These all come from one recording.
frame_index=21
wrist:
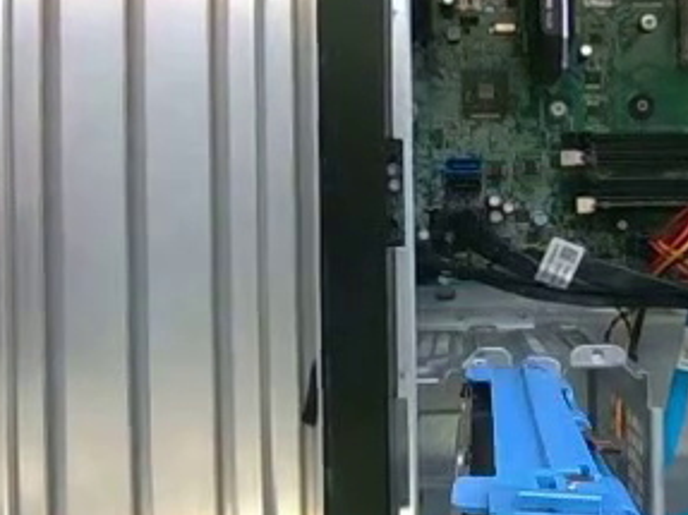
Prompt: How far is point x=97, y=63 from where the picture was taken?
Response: ~462 mm

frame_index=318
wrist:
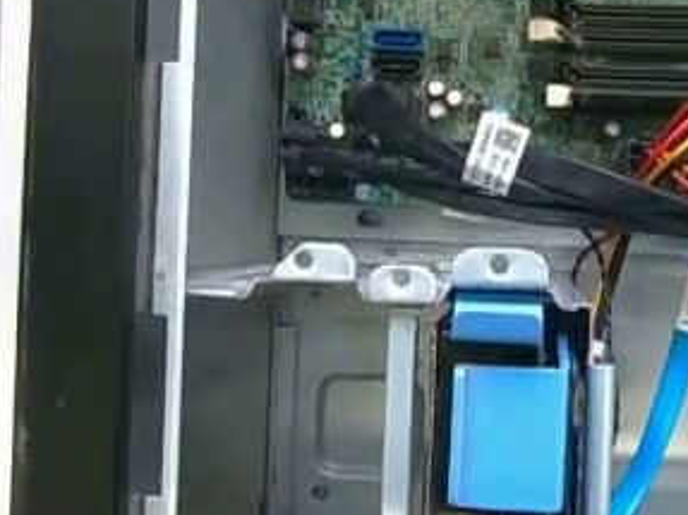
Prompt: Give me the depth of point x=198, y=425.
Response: ~259 mm

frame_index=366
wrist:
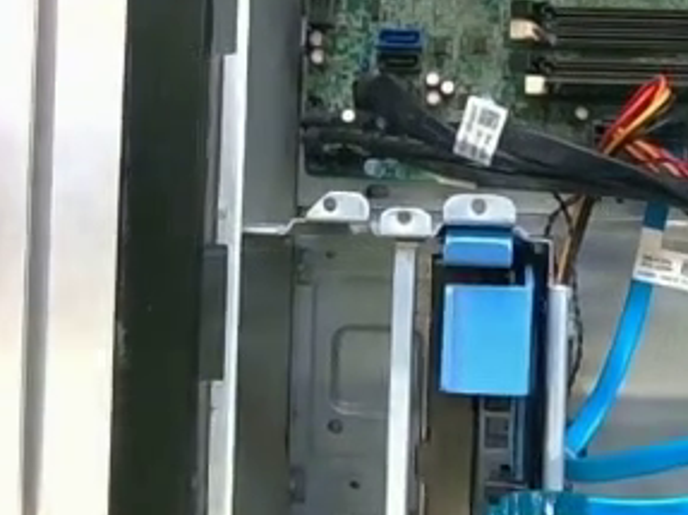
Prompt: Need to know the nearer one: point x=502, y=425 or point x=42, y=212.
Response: Point x=502, y=425

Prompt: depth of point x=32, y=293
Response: ~419 mm

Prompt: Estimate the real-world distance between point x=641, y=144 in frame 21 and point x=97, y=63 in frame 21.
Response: ~256 mm

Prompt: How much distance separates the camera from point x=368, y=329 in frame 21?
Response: ~275 mm

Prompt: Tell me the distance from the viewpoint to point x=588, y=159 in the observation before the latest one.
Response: ~305 mm

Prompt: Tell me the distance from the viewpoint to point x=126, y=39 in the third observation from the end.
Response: ~461 mm

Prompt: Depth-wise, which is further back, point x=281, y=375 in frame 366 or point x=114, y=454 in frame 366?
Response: Point x=281, y=375 in frame 366

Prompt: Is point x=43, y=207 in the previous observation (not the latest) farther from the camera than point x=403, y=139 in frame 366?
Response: Nope

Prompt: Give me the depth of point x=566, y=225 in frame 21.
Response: ~420 mm

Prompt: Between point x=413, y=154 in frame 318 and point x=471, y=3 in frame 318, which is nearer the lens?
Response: Point x=413, y=154 in frame 318

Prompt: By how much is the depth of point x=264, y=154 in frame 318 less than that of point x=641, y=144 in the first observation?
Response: 105 mm

